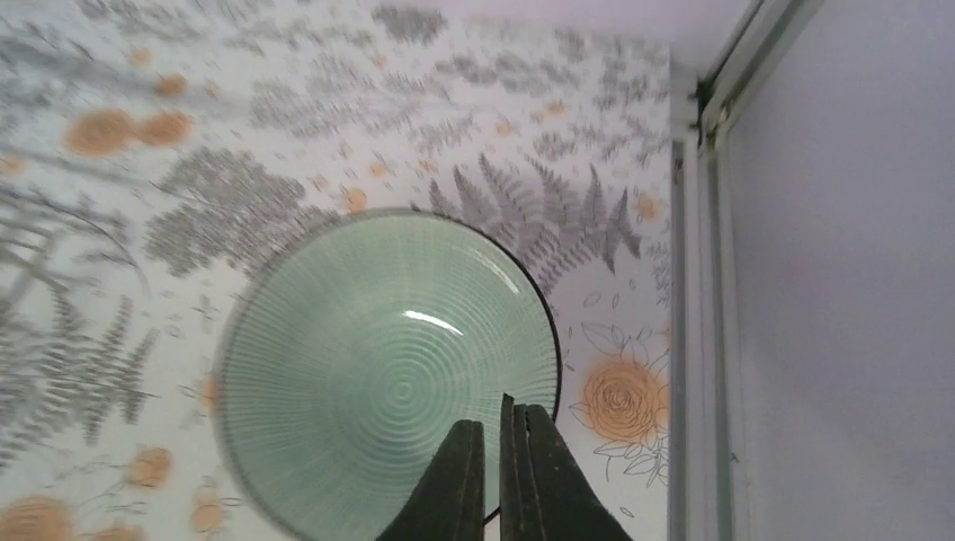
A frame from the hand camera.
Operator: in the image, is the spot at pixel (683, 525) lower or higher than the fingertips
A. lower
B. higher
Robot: A. lower
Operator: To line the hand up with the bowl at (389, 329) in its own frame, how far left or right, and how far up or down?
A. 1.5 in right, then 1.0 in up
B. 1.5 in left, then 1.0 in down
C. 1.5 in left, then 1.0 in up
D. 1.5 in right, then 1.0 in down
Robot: B. 1.5 in left, then 1.0 in down
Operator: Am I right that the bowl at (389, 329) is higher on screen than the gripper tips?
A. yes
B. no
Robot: A. yes
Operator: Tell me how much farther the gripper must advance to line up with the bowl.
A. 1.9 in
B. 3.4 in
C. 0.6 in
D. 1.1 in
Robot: B. 3.4 in
